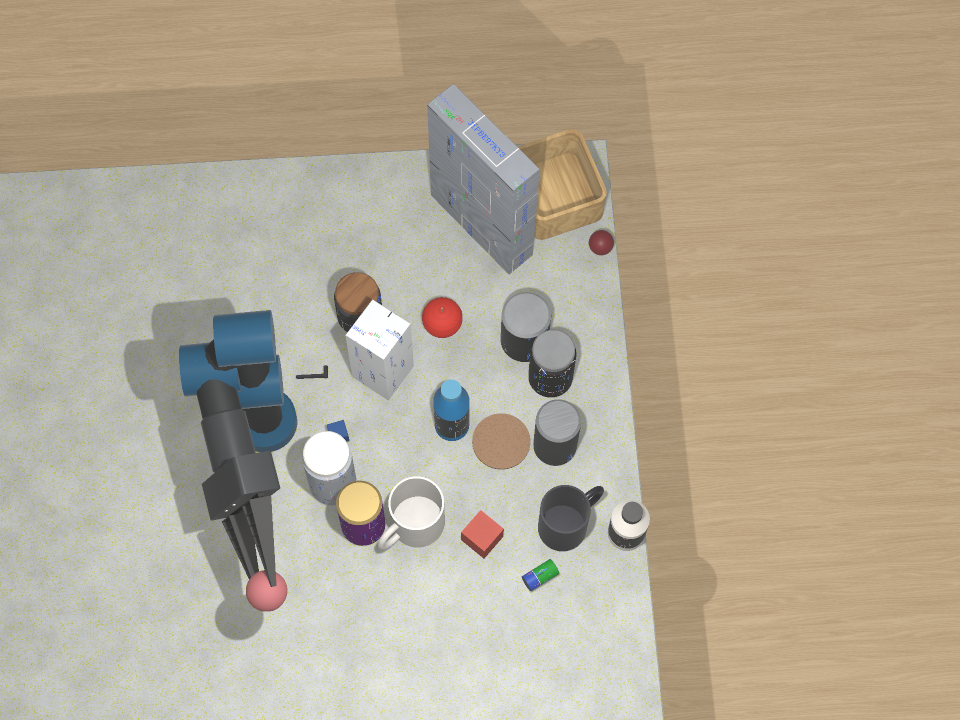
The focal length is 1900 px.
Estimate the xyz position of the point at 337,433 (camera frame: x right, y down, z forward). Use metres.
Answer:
(-0.213, 0.110, 2.840)

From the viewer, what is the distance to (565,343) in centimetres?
278.9

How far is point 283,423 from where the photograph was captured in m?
2.837

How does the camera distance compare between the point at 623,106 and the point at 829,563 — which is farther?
the point at 623,106

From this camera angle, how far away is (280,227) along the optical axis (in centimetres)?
298.8

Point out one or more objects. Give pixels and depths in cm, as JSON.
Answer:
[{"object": "block", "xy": [482, 534], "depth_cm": 276.9}, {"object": "battery", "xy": [540, 575], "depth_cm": 276.7}]

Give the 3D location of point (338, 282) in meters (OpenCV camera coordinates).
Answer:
(-0.213, -0.117, 2.852)

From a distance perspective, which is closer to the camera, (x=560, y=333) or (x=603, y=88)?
(x=560, y=333)

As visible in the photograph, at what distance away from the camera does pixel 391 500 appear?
2.746 meters

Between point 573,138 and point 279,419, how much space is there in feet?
2.117

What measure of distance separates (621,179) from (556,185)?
1.042m

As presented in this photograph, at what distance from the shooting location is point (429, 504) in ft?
9.272

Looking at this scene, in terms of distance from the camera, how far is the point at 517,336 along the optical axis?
2.812 metres

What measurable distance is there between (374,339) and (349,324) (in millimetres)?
159

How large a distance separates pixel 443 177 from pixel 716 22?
4.839ft

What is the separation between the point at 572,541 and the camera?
276.1 centimetres

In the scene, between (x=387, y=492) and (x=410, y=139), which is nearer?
(x=387, y=492)

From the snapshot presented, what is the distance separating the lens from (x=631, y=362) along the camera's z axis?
388.9 cm
